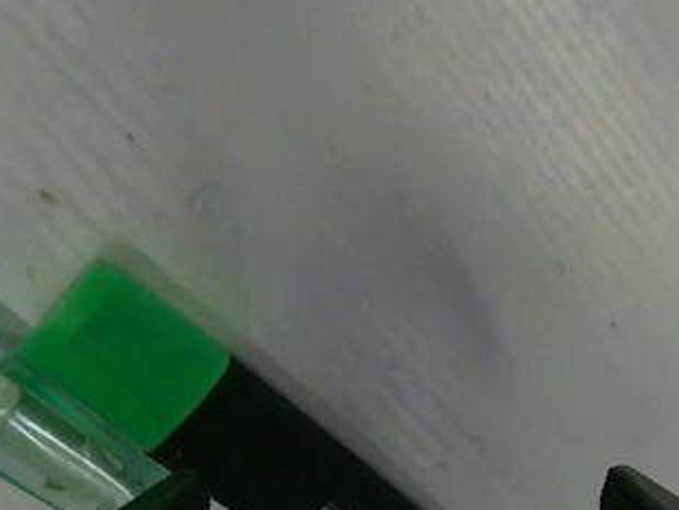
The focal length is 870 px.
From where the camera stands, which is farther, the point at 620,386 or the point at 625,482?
the point at 620,386

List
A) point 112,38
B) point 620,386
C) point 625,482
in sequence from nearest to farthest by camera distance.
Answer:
1. point 625,482
2. point 112,38
3. point 620,386

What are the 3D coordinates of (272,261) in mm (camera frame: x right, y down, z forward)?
(-13, 2, 175)

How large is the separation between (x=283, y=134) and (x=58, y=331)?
0.06 meters

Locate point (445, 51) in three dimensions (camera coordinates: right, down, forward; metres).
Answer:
(0.020, -0.037, 0.163)

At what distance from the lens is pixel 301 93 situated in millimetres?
166

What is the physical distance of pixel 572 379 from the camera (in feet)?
0.60

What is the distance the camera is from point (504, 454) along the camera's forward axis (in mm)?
189

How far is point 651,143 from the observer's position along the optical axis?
6.63 inches

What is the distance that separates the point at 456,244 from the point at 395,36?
42mm

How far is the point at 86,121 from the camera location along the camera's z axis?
6.58 inches

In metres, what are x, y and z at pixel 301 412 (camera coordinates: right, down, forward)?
(-0.008, 0.033, 0.177)

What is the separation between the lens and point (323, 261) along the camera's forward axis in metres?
0.17

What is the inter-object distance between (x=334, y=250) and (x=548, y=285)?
0.148 feet

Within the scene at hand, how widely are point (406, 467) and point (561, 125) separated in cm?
8.1

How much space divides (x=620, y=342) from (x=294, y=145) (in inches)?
3.16

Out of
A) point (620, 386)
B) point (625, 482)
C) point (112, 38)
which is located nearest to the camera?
point (625, 482)

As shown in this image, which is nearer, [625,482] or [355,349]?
[625,482]

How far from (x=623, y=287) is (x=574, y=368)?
2.0cm

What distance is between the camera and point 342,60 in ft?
0.54

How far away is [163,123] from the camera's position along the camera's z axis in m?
0.17

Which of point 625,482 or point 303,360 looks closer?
point 625,482

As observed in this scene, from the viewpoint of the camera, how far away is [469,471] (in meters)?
0.19
